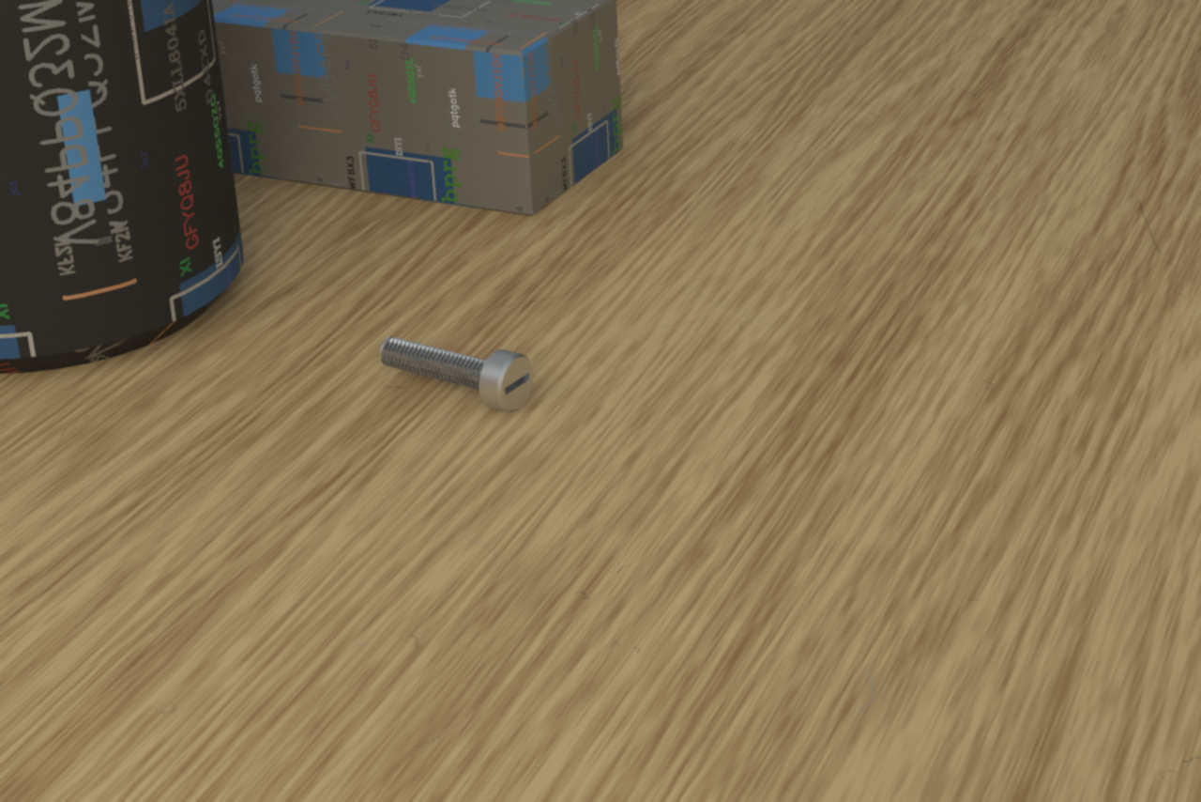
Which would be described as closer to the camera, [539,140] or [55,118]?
[55,118]

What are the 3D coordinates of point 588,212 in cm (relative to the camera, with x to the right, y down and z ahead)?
(-0.3, -4.3, 53.3)

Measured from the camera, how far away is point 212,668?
367 millimetres

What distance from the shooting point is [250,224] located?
21.11 inches

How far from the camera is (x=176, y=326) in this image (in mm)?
479

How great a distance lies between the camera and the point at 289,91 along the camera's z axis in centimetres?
54.8

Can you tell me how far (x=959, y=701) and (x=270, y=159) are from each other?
0.268 m

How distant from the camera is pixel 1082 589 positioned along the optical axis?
376 millimetres

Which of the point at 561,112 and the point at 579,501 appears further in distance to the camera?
the point at 561,112

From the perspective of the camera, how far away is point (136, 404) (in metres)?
0.454

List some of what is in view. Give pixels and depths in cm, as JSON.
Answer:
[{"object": "bolt", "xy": [490, 377], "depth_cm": 43.7}]

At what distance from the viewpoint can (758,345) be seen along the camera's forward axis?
465 millimetres

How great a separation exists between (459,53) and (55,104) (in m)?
0.109

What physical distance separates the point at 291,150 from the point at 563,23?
0.241 feet

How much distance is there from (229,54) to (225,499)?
168 mm

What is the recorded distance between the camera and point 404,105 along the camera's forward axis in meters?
0.535

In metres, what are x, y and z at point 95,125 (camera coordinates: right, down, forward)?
(-0.096, -0.053, 0.448)

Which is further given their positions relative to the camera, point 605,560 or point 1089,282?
point 1089,282
